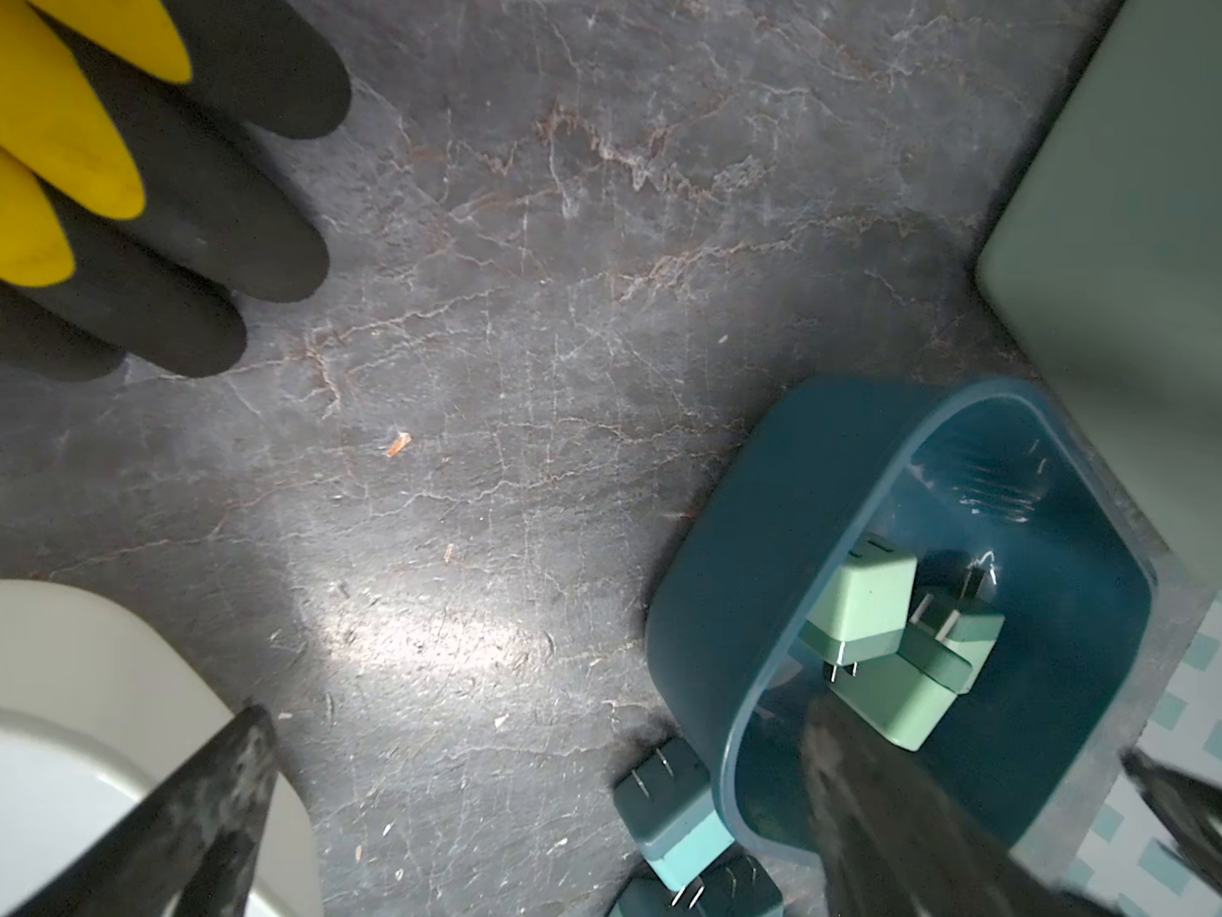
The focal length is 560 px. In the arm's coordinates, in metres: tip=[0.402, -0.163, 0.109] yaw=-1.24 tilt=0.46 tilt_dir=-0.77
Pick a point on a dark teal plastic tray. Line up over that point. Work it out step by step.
Dark teal plastic tray: at (952, 469)
Spot straight below the gripper: (413, 534)
Error right in the picture: about 0.241 m
Error up in the picture: about -0.008 m, ignoring height (the point only appears above the landing spot because of the viewpoint)
Picture right, in the arm's axes = (cos(yaw), sin(yaw)) = (cos(-1.24), sin(-1.24)) = (0.325, -0.946)
Picture up, in the arm's axes = (-sin(yaw), cos(yaw)) = (0.946, 0.325)
Move = error right * picture right + error up * picture up = 0.241 * (0.325, -0.946) + (-0.008) * (0.946, 0.325) = (0.071, -0.231) m
New position = tip + move = (0.402, -0.163) + (0.071, -0.231) = (0.473, -0.394) m
Length of the move = sqrt(0.071^2 + (-0.231)^2) = 0.242 m
Lined up to begin with (within 0.02 m)? 0.242 >= 0.02, so no
